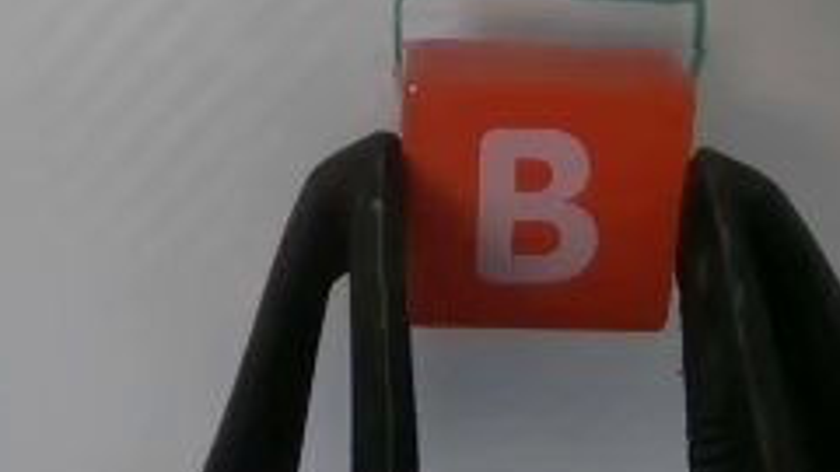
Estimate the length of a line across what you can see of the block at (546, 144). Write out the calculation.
True size ≈ 3.4 cm
Edges: (541, 325), (549, 45)
Apparent size = sqrt((549 - 541)^2 + (325 - 45)^2) = 280 px
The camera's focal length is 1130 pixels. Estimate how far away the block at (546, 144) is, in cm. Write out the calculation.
Depth = focal length * true size / apparent size = 1130 * 3.4 / 280 = 13.7 cm
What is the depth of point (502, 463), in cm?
17.9
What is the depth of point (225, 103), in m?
0.15
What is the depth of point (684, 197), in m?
0.13
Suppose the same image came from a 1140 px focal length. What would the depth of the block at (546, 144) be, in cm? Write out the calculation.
Depth = focal length * true size / apparent size = 1140 * 3.4 / 280 = 13.8 cm
